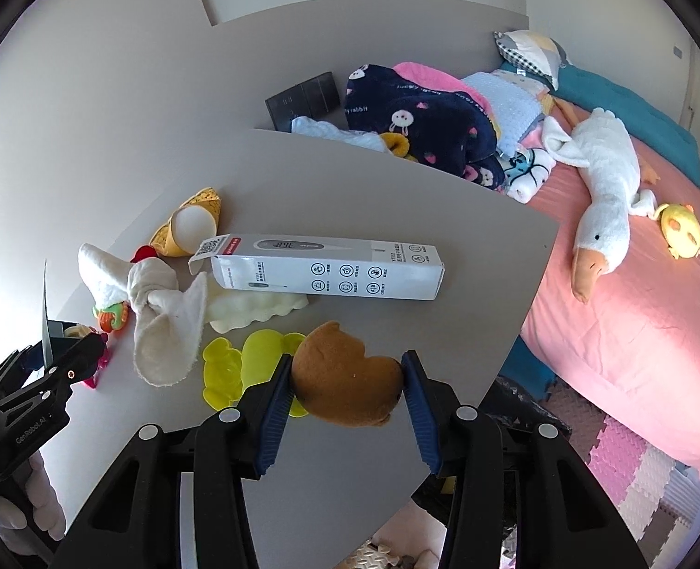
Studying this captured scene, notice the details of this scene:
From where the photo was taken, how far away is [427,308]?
186mm

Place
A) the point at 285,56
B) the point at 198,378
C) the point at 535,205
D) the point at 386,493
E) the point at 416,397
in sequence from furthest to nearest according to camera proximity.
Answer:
the point at 535,205
the point at 285,56
the point at 198,378
the point at 386,493
the point at 416,397

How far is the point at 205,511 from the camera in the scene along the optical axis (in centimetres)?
3.9

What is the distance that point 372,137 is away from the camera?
37.8 cm

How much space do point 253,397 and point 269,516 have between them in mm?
111

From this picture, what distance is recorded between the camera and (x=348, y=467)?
0.138 m

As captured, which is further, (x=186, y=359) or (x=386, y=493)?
(x=186, y=359)

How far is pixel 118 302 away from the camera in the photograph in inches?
8.74

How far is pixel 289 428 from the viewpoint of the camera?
15.6 centimetres

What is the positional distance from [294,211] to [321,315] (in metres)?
0.121

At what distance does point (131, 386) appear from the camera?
18.9 cm

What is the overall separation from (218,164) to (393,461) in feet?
1.424

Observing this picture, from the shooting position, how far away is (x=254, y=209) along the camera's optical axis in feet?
0.934

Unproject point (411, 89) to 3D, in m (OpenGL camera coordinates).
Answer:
(0.113, 0.356, -0.423)

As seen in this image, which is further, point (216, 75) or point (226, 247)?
point (216, 75)

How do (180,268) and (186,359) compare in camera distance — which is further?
(180,268)

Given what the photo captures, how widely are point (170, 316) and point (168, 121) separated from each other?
1.145ft

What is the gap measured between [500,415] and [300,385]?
0.819 metres

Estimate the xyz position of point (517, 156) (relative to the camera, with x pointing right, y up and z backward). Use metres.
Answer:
(0.406, 0.312, -0.555)

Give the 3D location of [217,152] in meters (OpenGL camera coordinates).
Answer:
(-0.224, 0.225, -0.408)

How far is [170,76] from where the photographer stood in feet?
0.906

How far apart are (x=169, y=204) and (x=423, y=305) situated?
1.232ft

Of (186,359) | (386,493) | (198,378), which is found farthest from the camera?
(198,378)
